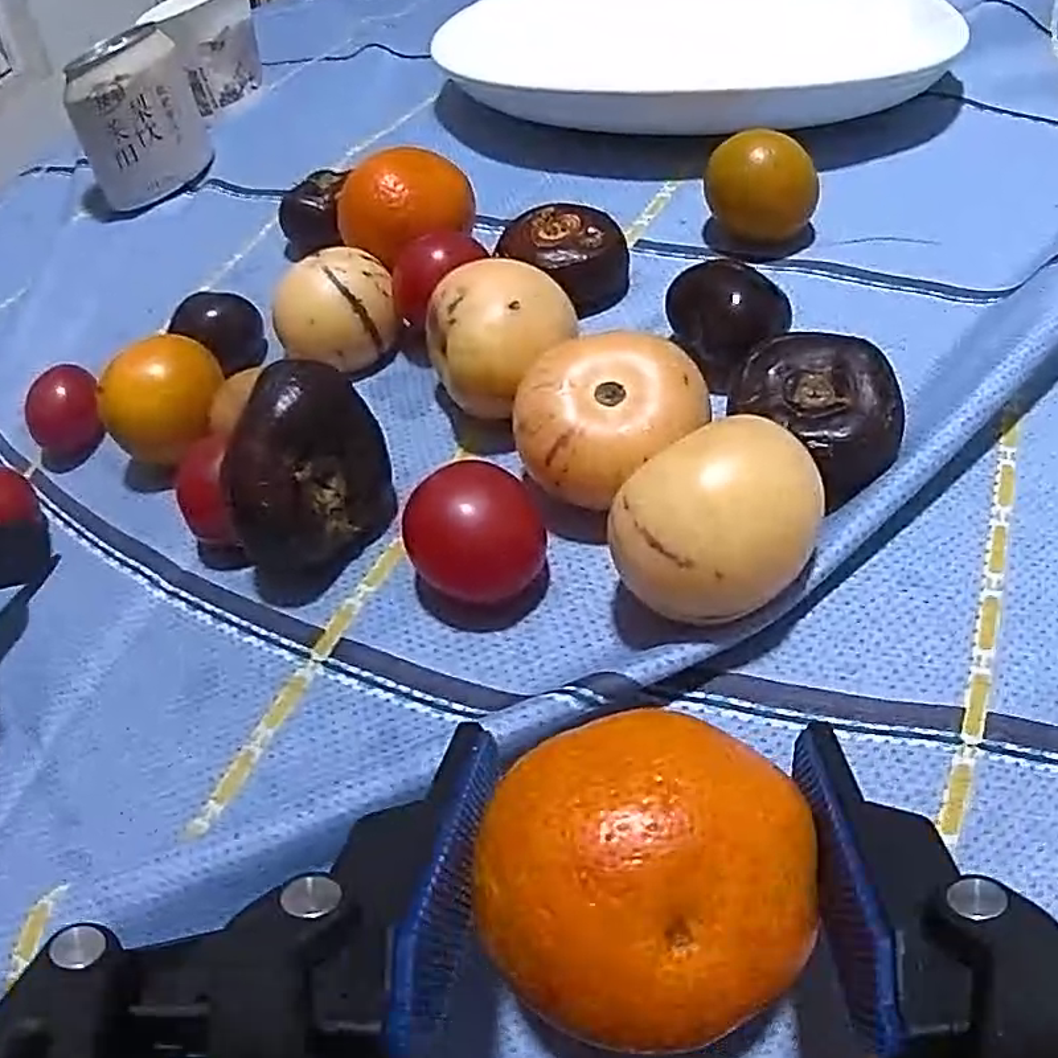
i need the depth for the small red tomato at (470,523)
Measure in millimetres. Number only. 162
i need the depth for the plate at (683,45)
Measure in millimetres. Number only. 369
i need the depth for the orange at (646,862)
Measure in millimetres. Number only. 87
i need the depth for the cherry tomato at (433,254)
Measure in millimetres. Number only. 213
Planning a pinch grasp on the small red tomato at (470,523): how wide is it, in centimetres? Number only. 3.2
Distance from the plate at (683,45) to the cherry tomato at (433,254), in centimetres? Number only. 24.8
